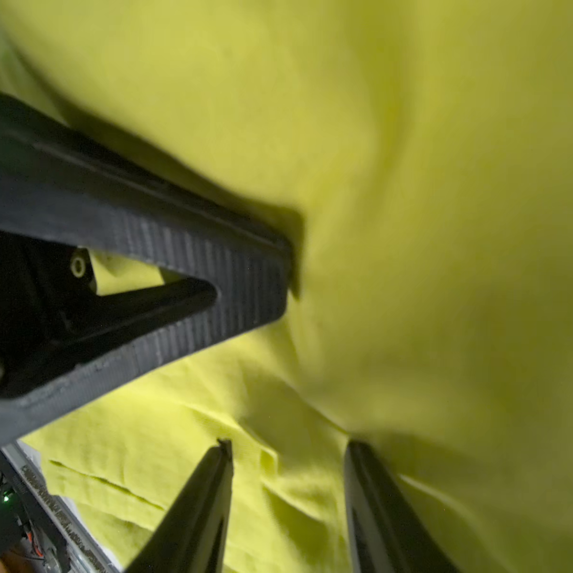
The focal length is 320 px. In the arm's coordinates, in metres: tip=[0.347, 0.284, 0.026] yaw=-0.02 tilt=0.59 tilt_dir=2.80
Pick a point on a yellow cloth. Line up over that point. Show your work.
Yellow cloth: pixel (479, 156)
Going straight down, the gripper lands at: (285, 461)
Gap right in the image ≈ 0.037 m
Gap up in the image ≈ 0.080 m
Image right, in the arm's axes = (cos(yaw), sin(yaw)) = (cos(-0.02), sin(-0.02)) = (1.000, -0.020)
Image up, in the arm's axes = (-sin(yaw), cos(yaw)) = (0.020, 1.000)
Move = gap right × image right + gap up × image up = 0.037 × (1.000, -0.020) + 0.080 × (0.020, 1.000) = (0.039, 0.079) m
New position = tip + move = (0.347, 0.284) + (0.039, 0.079) = (0.386, 0.363) m
Length of the move = √(0.039² + 0.079²) = 0.088 m
Lined up to begin with (within 0.02 m)? 0.088 ≥ 0.02, so no
